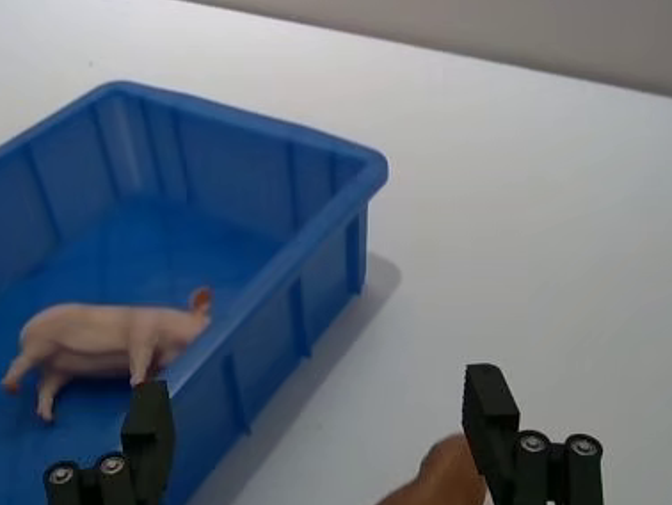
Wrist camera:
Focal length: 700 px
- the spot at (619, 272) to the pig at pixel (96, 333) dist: 261 millimeters
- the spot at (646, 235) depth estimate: 391 millimeters
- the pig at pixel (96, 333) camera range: 304 millimeters
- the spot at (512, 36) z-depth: 533 millimeters
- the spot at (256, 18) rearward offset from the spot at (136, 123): 222 millimeters
